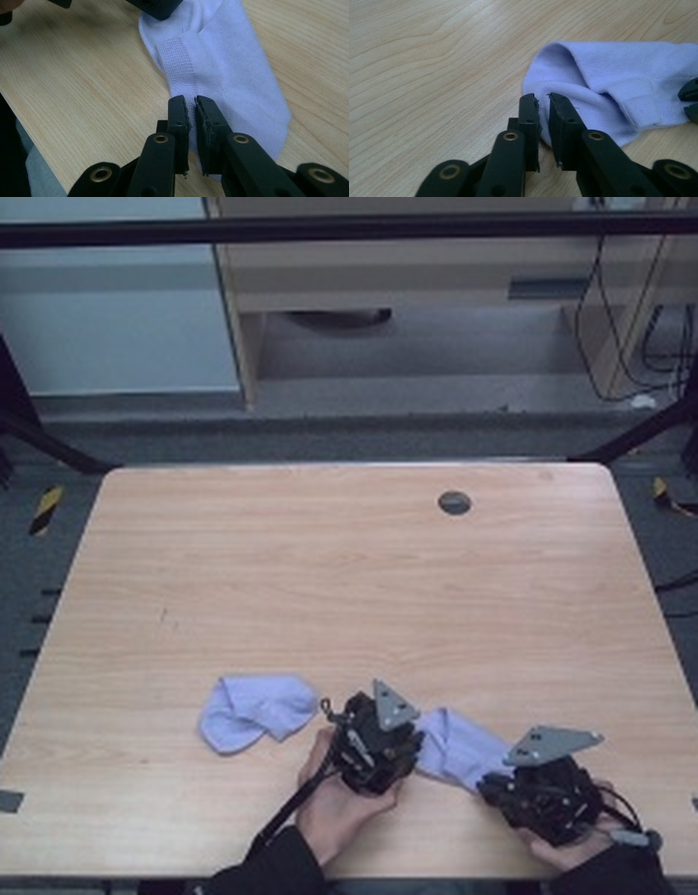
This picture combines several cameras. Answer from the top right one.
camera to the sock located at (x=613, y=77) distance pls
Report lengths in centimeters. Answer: ~11.9 centimeters.
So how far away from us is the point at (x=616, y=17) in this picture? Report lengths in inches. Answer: ~6.4 inches.
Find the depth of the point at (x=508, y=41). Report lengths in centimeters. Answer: ~14.1 centimeters.
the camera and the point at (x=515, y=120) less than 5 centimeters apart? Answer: No.
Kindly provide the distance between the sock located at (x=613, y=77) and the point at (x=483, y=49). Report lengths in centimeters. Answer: ~9.5 centimeters.
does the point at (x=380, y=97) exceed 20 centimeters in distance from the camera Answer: No.
